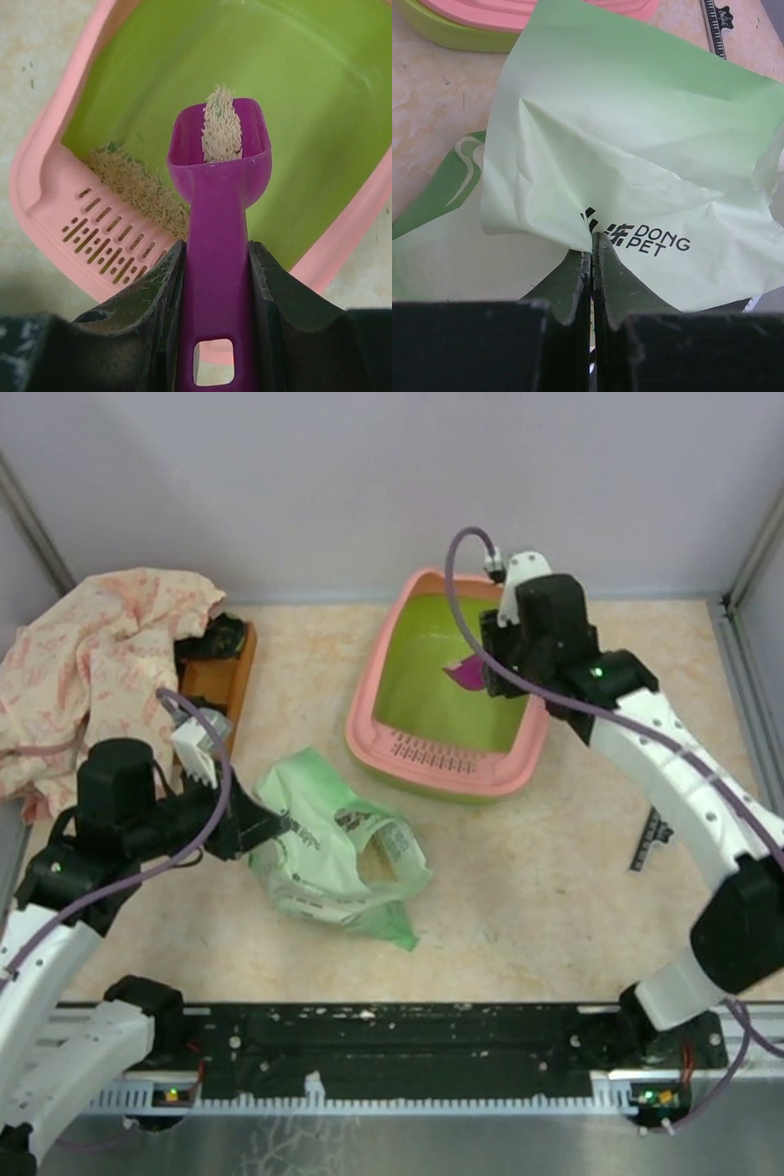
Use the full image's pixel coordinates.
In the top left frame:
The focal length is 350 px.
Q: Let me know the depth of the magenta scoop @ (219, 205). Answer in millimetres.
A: Roughly 142 millimetres from the viewpoint.
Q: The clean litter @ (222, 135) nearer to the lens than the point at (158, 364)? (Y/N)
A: N
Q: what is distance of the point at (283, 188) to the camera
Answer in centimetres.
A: That's 37.1 centimetres.
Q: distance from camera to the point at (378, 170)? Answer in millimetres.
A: 227 millimetres from the camera.
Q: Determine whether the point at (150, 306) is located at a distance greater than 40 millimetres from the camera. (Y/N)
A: Y
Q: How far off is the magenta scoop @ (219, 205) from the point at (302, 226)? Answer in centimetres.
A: 24.0 centimetres
